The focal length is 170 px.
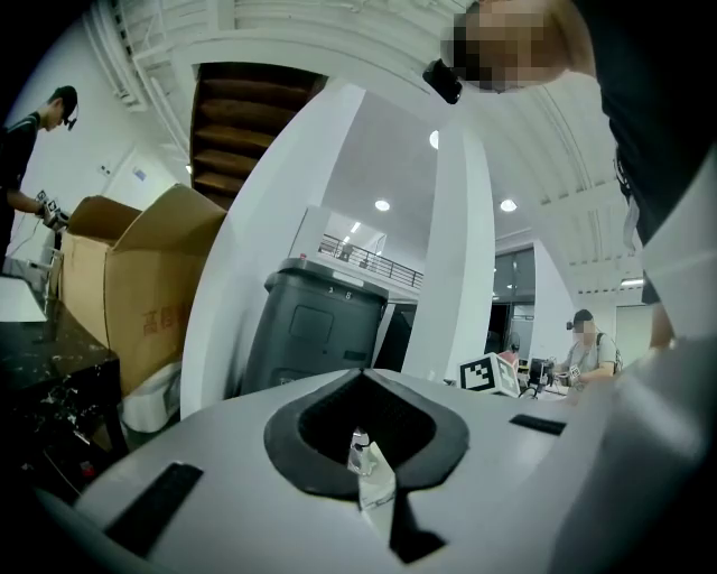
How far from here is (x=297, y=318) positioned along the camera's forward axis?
2.041 feet

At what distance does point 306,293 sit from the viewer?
25.42 inches

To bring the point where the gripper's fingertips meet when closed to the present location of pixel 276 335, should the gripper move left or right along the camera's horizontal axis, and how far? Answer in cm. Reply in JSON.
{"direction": "left", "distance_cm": 32.8}

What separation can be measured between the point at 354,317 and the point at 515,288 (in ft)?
20.816

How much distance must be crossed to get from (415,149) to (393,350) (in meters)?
4.669

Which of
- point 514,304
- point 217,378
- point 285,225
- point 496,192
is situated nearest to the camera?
point 217,378

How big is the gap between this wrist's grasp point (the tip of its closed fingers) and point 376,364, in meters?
1.002

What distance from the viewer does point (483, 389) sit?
179mm

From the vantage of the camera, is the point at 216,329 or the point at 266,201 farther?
the point at 266,201

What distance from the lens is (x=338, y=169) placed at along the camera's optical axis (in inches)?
169.21

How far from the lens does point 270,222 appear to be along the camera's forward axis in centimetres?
76.6

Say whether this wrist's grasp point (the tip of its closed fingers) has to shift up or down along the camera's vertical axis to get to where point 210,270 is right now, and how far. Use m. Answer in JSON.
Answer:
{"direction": "up", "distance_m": 0.105}

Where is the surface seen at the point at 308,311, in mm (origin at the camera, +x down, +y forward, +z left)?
(100, 640, 199)

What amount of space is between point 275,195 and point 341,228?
5420mm

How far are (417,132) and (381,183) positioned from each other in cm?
173.8

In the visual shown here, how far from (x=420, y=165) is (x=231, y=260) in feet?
16.294

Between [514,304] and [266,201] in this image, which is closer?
[266,201]

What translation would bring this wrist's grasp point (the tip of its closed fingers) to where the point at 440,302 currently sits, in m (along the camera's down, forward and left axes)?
(0.011, 0.508, -0.307)

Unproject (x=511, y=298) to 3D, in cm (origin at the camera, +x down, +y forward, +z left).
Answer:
(43.5, 446.3, -499.7)

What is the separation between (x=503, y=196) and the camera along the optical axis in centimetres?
370.4

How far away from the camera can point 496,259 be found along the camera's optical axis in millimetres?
5313

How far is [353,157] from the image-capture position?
3894mm

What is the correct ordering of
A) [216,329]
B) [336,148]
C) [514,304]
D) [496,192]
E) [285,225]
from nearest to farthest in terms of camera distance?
[216,329] → [285,225] → [336,148] → [496,192] → [514,304]

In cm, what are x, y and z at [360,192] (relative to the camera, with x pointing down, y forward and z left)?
(-294.1, 492.0, -1.5)

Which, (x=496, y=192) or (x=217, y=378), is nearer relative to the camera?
(x=217, y=378)

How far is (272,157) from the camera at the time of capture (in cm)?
56.9

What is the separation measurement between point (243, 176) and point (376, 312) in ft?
6.455
